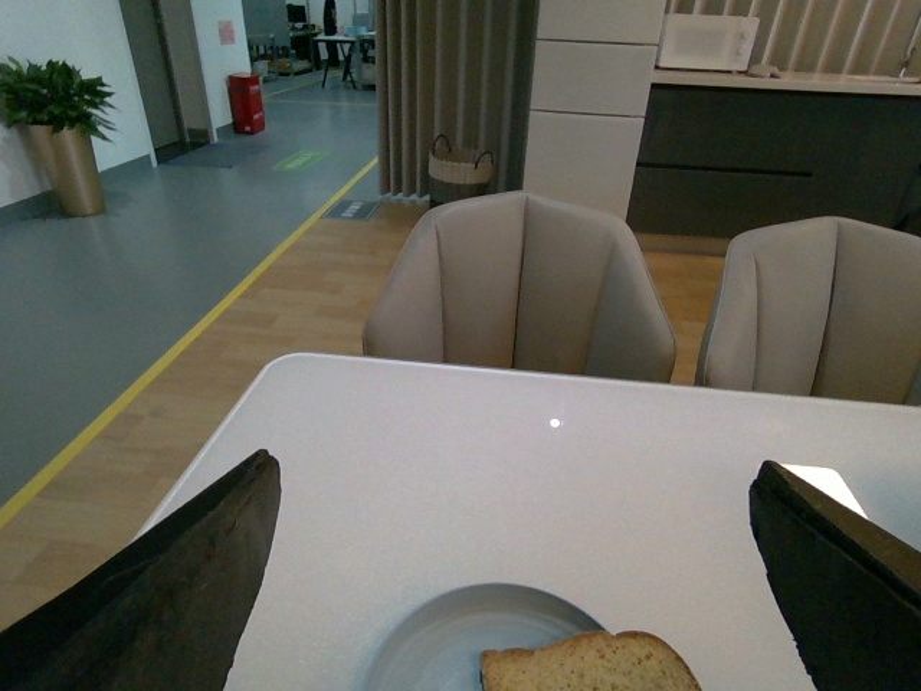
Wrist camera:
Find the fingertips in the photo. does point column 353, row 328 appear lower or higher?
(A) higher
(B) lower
A

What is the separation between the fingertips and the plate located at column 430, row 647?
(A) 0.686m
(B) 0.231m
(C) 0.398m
C

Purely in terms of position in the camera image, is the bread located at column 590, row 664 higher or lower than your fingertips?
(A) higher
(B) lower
B

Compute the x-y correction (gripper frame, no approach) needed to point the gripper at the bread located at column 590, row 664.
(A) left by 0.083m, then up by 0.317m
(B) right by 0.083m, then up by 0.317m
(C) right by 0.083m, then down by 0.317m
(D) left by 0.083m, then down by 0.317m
C

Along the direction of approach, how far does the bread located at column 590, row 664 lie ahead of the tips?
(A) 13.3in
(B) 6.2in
B

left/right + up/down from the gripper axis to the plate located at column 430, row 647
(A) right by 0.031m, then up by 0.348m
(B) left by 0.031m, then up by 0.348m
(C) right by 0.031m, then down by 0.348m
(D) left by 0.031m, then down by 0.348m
D

